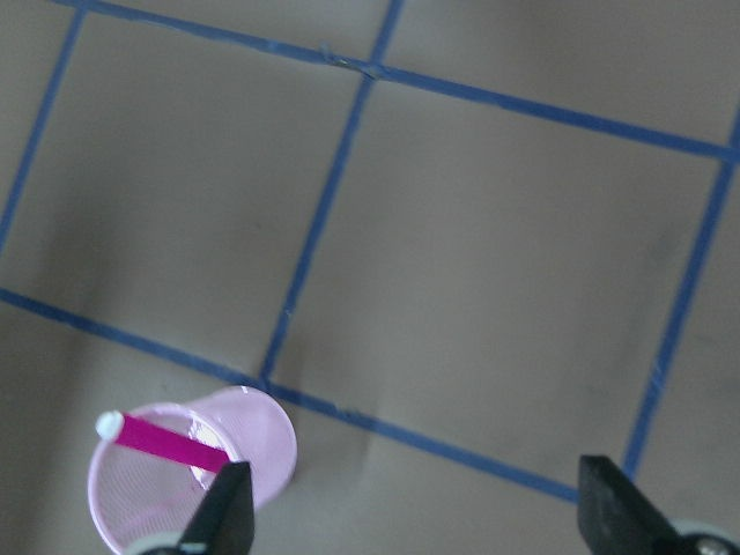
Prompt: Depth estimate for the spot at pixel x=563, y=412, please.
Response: approximately 344 millimetres

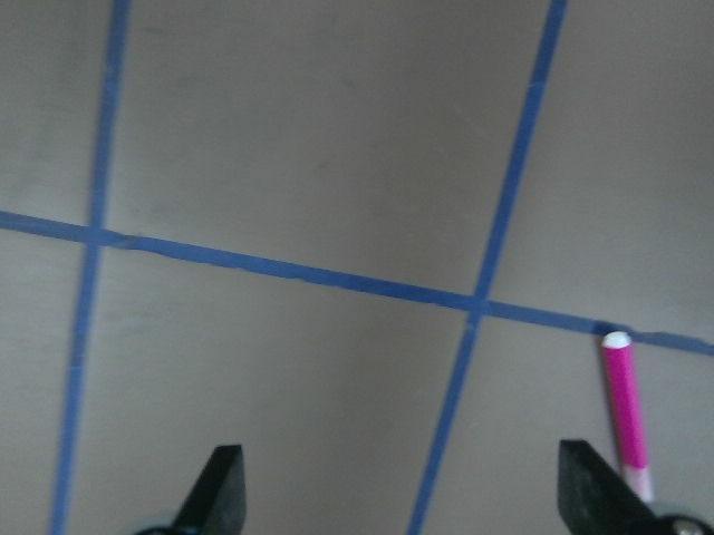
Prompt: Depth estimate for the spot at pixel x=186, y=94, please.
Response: approximately 291 millimetres

